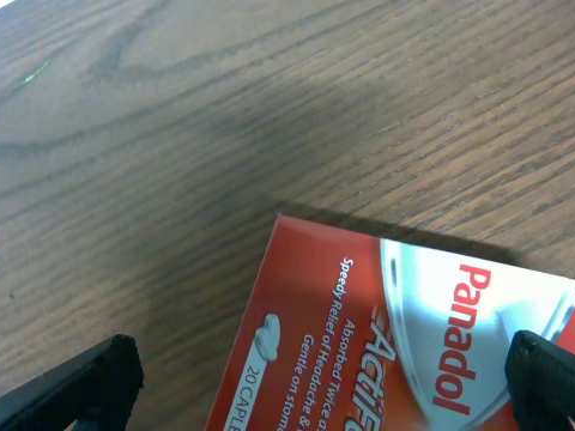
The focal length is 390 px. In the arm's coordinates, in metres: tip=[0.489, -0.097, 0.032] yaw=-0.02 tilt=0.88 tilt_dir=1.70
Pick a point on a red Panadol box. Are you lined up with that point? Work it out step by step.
Red Panadol box: at (385, 317)
Where the gripper would land if lowered vertically: (315, 356)
Offset right in the picture ≈ 0.019 m
Offset up in the picture ≈ 0.009 m
Picture right, in the arm's axes = (cos(yaw), sin(yaw)) = (cos(-0.02), sin(-0.02)) = (1.000, -0.020)
Picture up, in the arm's axes = (-sin(yaw), cos(yaw)) = (0.020, 1.000)
Move = offset right * picture right + offset up * picture up = 0.019 * (1.000, -0.020) + 0.009 * (0.020, 1.000) = (0.019, 0.009) m
Goal = tip + move = (0.489, -0.097) + (0.019, 0.009) = (0.508, -0.088) m
Distance to move = sqrt(0.019^2 + 0.009^2) = 0.021 m
Lined up (within 0.02 m)? 0.021 >= 0.02, so no
